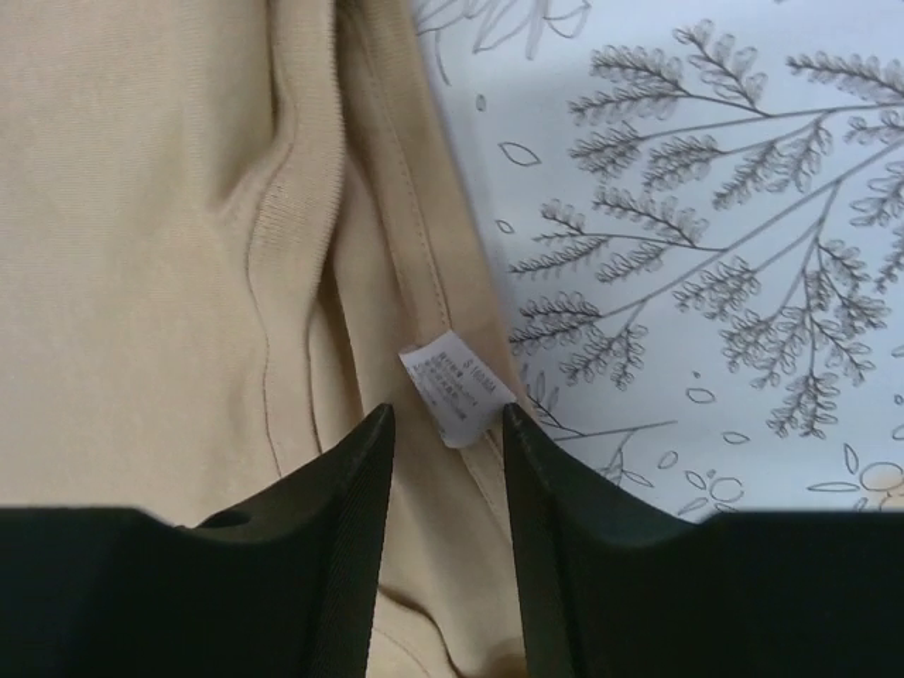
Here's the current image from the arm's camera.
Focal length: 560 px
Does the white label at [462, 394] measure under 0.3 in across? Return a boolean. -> false
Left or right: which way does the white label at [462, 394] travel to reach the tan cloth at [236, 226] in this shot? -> left
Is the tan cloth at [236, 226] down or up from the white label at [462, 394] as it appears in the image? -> up
